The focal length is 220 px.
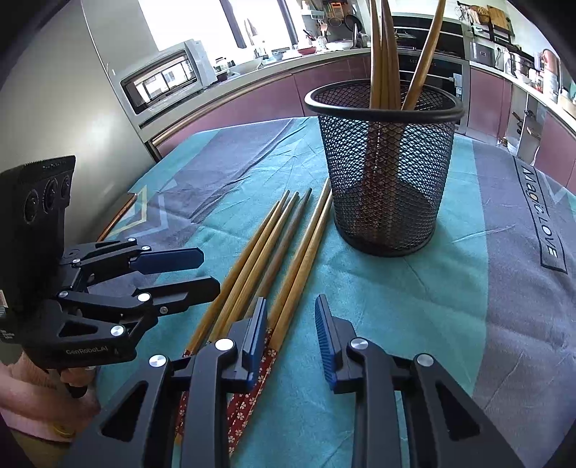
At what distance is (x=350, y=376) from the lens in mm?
66

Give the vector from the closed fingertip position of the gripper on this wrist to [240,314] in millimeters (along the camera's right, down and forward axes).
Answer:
(-32, 5, 4)

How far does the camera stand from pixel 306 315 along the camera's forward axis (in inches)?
4.94

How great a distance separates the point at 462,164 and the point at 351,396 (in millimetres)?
235

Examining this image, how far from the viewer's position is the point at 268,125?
31.5 centimetres

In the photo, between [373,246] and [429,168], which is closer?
[429,168]

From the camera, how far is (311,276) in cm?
14.1

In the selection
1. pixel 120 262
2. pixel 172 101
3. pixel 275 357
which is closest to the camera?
pixel 275 357

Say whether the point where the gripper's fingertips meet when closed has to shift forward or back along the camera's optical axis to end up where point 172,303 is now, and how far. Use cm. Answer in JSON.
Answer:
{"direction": "back", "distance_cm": 2.2}

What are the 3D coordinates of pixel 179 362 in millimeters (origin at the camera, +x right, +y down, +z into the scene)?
(-43, 44, 70)

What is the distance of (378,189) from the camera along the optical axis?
0.102 m

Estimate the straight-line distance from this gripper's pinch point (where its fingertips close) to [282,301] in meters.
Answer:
0.007

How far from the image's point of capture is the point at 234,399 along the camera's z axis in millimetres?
97

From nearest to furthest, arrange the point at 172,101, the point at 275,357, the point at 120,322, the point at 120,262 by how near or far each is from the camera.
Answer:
the point at 120,322
the point at 275,357
the point at 120,262
the point at 172,101

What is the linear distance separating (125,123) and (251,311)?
1.747 feet

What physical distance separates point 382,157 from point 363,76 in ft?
6.350

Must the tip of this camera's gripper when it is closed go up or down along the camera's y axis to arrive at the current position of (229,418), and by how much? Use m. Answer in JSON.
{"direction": "down", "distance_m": 0.054}

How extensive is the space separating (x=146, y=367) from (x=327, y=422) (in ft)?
0.284

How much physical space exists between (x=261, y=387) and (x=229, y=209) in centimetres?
16.3

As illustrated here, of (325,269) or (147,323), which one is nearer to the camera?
(147,323)

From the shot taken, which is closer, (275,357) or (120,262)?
(275,357)

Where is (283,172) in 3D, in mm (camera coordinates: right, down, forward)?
(-6, -81, 225)

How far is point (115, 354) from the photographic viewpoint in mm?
68

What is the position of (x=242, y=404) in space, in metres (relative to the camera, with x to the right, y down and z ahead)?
(-0.025, 0.083, 0.095)

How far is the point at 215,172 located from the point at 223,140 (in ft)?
0.359

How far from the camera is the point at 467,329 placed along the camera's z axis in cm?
8.8

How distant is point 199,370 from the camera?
0.062 metres
